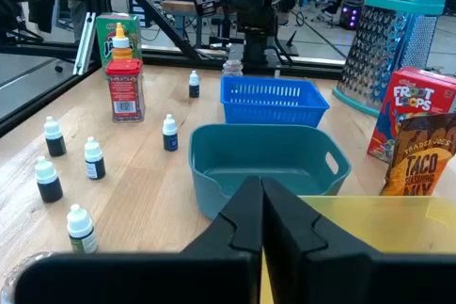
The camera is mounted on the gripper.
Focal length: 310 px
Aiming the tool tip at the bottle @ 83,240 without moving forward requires 13.0cm to the left and 10.5cm down.
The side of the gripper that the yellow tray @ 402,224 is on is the right.
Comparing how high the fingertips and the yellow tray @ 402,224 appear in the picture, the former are higher.
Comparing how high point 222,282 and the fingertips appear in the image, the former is lower.
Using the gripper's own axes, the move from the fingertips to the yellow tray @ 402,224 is 13.0cm to the right, 9.9cm down and 11.5cm forward.
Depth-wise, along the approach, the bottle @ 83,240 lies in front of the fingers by 10.2cm.
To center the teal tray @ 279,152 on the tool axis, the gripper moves 4.5cm to the right and 9.0cm down.
